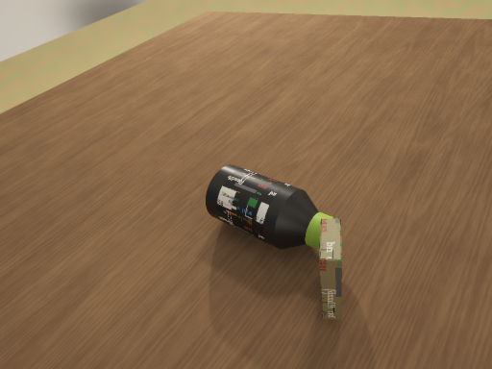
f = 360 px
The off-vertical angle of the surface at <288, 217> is 42 degrees.
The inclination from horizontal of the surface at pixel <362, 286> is 0 degrees.
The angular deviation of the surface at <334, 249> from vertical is 90 degrees.
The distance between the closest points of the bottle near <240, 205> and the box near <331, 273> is 11 mm.
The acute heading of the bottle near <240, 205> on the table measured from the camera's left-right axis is 38 degrees.
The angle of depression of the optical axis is 39 degrees.
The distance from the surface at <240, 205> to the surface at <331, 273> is 109 mm.
